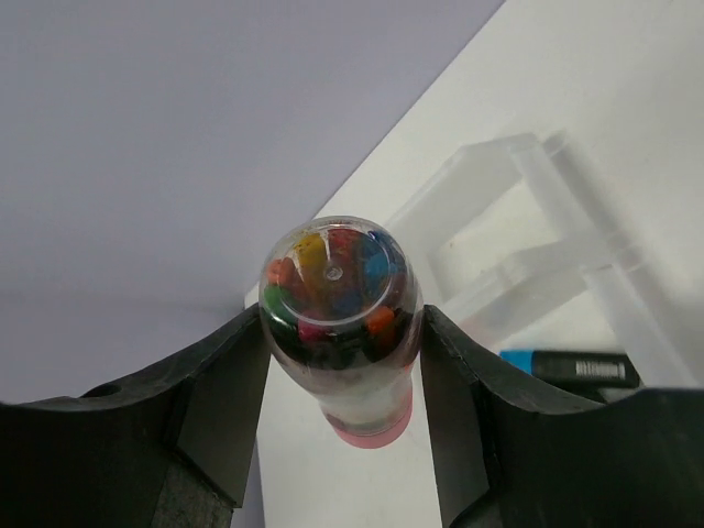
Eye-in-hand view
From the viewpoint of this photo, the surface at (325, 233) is 13 cm away.
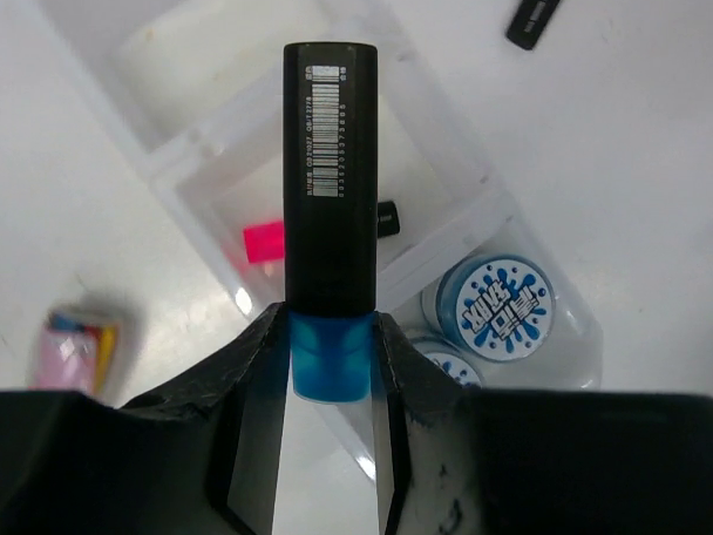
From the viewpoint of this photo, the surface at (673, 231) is 35 cm away.
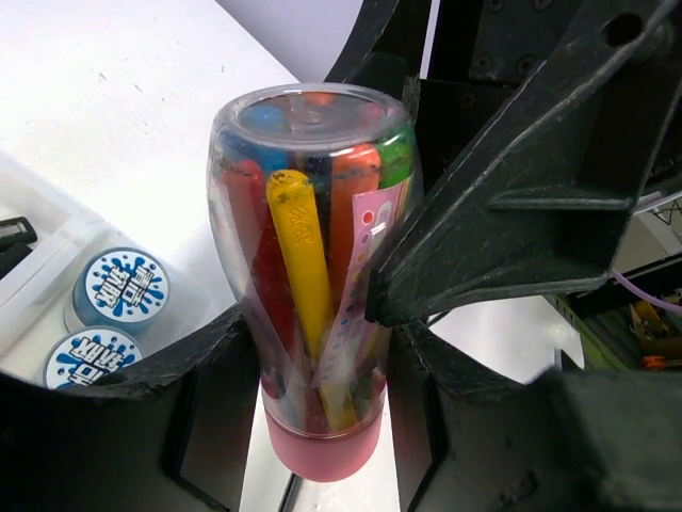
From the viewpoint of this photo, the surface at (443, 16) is 16 cm away.
